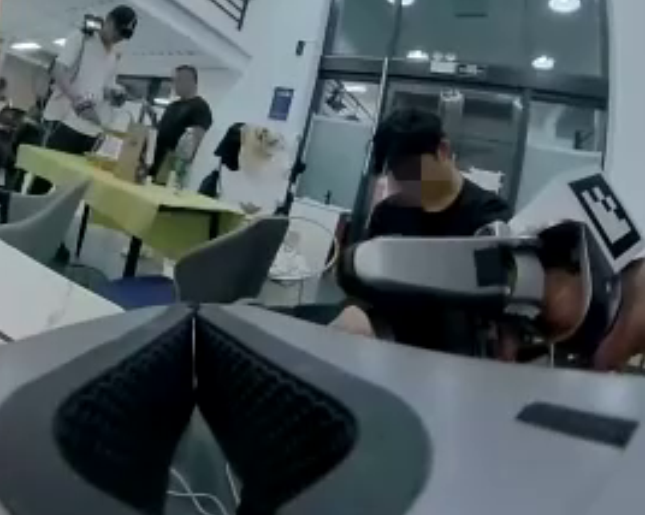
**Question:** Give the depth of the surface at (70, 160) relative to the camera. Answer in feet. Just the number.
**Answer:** 4.8

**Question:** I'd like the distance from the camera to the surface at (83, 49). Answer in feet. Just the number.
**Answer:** 4.9

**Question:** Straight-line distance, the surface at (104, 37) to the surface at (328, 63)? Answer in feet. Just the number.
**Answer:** 11.0

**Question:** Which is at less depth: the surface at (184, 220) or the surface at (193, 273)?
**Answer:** surface at (193, 273)

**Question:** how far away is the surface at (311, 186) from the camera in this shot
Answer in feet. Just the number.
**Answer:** 15.3

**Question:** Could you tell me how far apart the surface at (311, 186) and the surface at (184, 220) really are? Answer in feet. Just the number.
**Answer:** 11.1

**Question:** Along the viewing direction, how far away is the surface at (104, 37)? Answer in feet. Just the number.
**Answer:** 5.1

